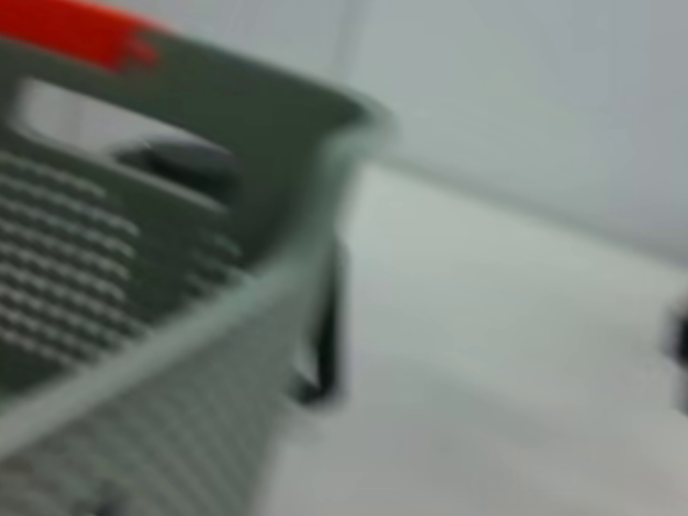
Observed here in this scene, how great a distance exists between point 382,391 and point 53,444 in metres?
0.356

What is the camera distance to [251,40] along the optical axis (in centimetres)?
82.6

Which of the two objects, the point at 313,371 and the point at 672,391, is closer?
the point at 313,371

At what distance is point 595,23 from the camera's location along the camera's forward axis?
0.897 meters

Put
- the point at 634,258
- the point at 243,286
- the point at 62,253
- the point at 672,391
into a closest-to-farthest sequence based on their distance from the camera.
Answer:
the point at 243,286 → the point at 62,253 → the point at 672,391 → the point at 634,258

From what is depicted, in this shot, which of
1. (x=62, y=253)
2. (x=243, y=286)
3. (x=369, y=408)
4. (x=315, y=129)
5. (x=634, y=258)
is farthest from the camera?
(x=634, y=258)

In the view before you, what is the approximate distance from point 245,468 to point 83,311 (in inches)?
5.19

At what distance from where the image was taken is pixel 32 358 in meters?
0.505

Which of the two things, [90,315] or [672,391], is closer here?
[90,315]

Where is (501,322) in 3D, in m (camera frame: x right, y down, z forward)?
(0.099, 0.040, 0.718)

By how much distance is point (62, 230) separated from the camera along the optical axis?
48.5 centimetres

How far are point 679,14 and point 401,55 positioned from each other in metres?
0.229

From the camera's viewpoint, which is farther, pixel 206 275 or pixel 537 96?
pixel 537 96

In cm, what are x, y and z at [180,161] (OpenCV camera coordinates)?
(-7.4, -4.3, 50.9)

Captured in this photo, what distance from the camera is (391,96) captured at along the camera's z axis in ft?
3.223

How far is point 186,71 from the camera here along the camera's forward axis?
44.1cm

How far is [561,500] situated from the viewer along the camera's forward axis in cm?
54.8

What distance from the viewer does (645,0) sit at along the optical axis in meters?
0.877

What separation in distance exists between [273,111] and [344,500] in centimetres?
18.5

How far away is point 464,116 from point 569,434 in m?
0.415

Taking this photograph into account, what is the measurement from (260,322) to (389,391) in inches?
10.35

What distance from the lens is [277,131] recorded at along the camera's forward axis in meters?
0.427

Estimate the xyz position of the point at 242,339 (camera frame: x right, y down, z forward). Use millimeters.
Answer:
(-31, 24, 343)
